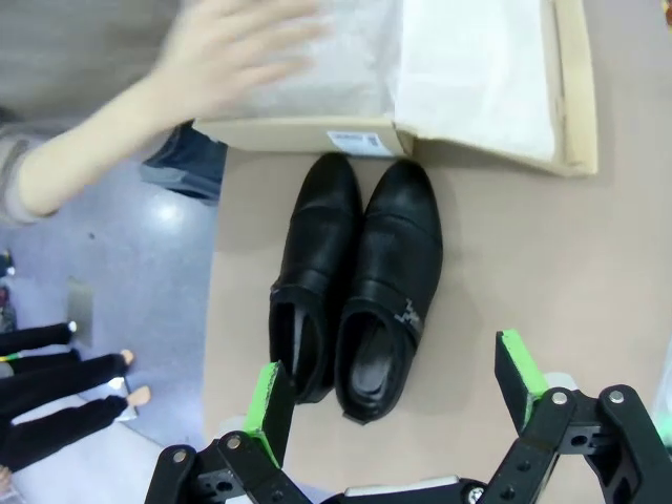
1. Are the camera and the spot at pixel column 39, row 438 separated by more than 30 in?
yep
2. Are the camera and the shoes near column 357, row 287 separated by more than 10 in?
yep
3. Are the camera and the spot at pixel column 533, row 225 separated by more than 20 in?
nope
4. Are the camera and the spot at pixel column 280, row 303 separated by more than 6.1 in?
yep
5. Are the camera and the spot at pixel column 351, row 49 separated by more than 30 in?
nope
